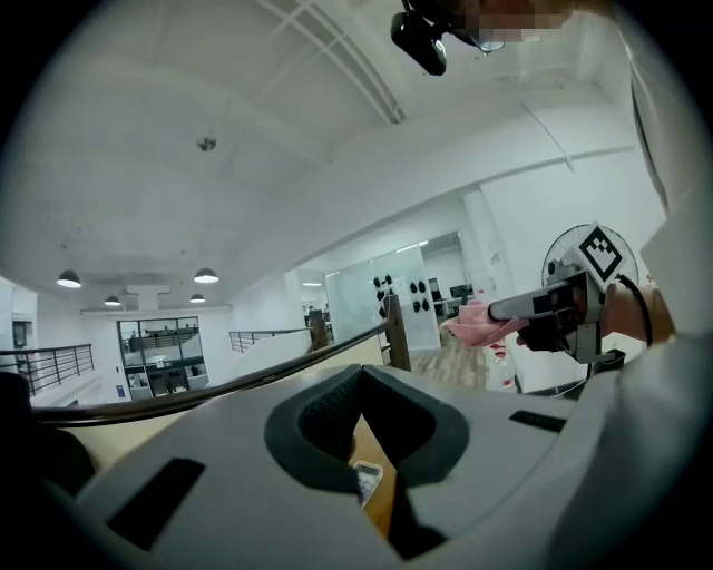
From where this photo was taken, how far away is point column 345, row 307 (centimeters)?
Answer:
Roughly 462 cm.
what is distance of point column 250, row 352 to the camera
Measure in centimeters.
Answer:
Roughly 182 cm.
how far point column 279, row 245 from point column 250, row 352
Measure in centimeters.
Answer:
Roughly 202 cm.
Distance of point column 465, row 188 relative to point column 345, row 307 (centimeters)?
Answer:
Roughly 389 cm.
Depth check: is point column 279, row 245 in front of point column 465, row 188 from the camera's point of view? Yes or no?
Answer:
No.
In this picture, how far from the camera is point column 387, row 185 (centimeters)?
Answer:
Roughly 183 cm.
